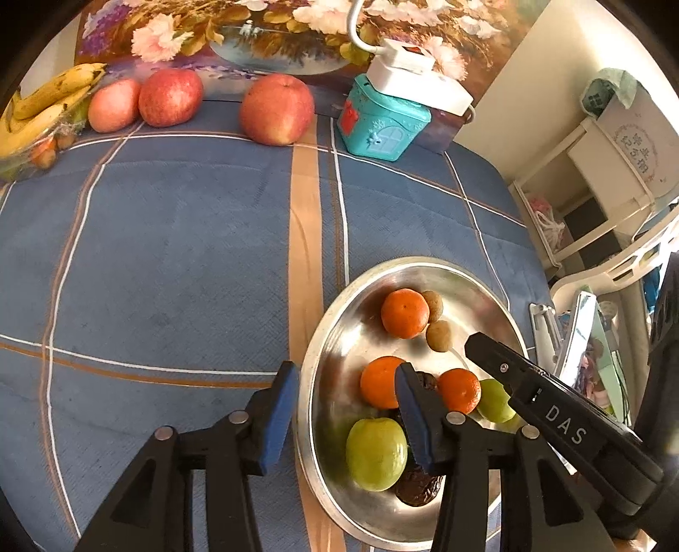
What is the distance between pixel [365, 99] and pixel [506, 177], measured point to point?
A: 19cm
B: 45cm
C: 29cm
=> B: 45cm
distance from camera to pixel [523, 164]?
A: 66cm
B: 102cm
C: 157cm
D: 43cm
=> D: 43cm
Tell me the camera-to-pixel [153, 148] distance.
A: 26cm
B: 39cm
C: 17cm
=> C: 17cm
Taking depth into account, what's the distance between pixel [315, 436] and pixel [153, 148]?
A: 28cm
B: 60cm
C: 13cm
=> A: 28cm
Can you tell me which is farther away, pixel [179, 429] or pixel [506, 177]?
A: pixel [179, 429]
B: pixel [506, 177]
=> B: pixel [506, 177]
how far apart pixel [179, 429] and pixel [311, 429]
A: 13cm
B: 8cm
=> B: 8cm
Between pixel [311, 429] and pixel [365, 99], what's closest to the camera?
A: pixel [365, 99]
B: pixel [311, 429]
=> B: pixel [311, 429]
